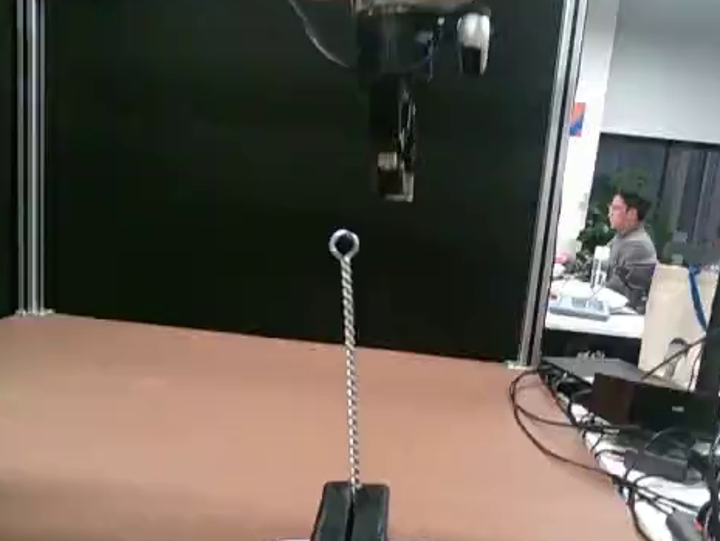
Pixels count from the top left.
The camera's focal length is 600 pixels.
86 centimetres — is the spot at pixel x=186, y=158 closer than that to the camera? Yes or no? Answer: no
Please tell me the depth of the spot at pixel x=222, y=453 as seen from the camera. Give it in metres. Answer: 0.769 metres
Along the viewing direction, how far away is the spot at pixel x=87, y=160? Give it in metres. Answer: 1.365 metres
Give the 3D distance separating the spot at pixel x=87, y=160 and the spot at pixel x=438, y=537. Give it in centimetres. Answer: 114.2 centimetres
